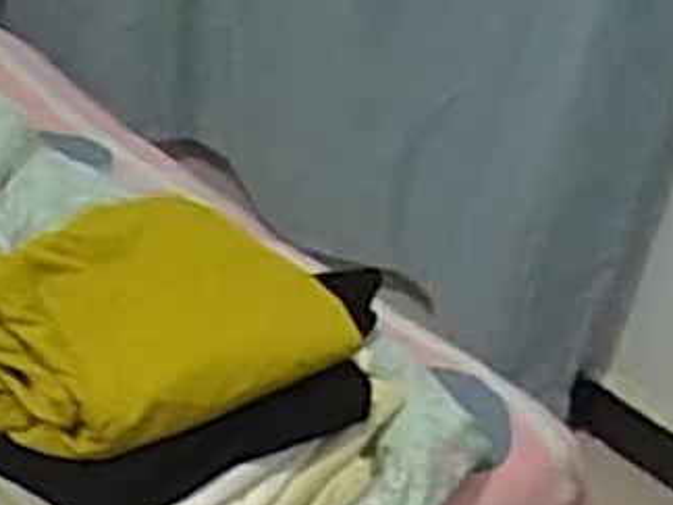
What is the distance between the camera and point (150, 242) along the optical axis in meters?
1.102

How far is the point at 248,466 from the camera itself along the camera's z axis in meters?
1.033

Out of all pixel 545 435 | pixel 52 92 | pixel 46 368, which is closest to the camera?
pixel 46 368

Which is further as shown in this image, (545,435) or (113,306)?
(545,435)

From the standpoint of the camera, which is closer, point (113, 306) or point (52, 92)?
point (113, 306)

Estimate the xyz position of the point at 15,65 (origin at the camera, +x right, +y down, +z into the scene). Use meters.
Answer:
(-0.392, -0.231, 1.581)

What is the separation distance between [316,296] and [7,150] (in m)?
0.414

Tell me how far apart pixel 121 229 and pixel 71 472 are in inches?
9.01

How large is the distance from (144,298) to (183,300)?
0.110 ft

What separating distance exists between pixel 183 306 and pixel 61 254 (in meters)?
0.108

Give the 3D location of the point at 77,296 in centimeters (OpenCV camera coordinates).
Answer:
(-20.3, 3.4, 101.8)

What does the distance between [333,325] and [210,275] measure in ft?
0.363

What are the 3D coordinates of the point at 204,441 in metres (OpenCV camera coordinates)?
(-0.101, 0.146, 1.001)

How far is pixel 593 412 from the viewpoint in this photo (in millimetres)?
1931

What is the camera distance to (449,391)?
3.993 feet

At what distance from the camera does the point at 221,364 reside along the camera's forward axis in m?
1.025

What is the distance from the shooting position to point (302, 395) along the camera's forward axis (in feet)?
3.475

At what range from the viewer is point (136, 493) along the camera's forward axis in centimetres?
97.7

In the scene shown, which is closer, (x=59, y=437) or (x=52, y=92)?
(x=59, y=437)

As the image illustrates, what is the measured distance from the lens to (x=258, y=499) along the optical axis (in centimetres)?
104.1

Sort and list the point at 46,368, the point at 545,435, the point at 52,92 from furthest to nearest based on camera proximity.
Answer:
the point at 52,92 > the point at 545,435 > the point at 46,368

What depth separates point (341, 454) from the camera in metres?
1.095

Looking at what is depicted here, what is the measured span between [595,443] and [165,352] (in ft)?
3.531
